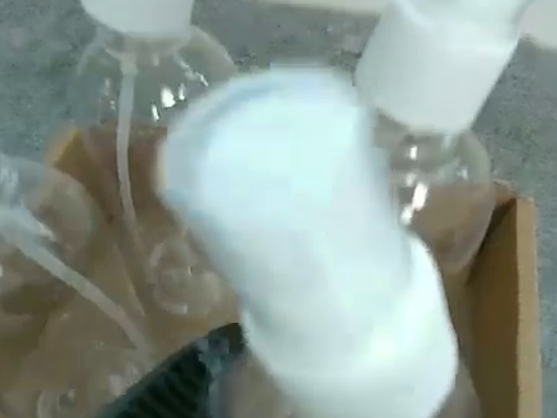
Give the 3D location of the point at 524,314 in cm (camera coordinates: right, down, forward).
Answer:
(6.5, 2.8, 15.0)

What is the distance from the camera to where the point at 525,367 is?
0.459 feet

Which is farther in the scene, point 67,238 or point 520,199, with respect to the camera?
point 520,199

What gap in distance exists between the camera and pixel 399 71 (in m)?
0.095

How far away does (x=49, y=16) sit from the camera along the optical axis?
312 millimetres

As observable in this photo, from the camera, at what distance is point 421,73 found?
3.66 inches

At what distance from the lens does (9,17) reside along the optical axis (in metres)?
0.312

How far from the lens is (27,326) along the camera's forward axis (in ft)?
0.379

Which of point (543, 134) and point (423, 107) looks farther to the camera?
point (543, 134)

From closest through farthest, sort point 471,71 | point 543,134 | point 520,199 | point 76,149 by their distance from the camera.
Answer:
point 471,71, point 520,199, point 76,149, point 543,134

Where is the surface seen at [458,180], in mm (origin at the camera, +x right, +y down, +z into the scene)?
(35, -6, 112)

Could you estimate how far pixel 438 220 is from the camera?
0.378 ft

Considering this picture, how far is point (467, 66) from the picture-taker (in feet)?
0.298

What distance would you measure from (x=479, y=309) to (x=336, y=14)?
0.612 ft

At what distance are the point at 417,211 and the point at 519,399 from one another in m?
0.058

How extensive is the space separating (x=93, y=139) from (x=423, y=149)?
0.081 metres

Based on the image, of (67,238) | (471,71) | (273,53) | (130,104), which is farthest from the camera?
(273,53)

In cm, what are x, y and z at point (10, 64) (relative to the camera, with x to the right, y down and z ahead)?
(-12.7, -6.9, 28.7)

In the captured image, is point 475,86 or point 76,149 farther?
point 76,149

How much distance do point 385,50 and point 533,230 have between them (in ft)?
0.324

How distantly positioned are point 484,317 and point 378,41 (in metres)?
0.110

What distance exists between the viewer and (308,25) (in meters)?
0.303
